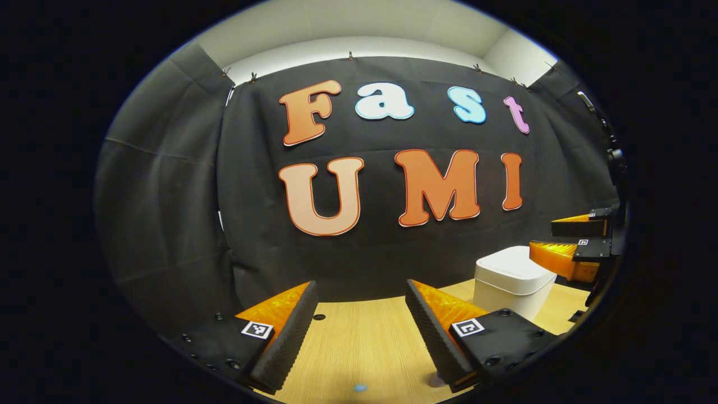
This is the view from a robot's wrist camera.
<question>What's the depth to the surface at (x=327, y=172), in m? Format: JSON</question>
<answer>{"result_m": 0.629}</answer>
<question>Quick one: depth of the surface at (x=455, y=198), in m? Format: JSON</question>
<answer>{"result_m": 0.616}</answer>
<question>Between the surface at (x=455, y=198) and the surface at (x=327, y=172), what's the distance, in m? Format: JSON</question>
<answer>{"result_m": 0.493}</answer>
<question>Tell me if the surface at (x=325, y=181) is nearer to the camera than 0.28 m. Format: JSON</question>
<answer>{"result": false}</answer>
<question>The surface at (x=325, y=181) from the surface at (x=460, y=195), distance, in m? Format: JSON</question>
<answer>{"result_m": 0.514}</answer>
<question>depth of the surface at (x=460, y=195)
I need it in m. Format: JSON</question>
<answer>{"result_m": 0.612}</answer>
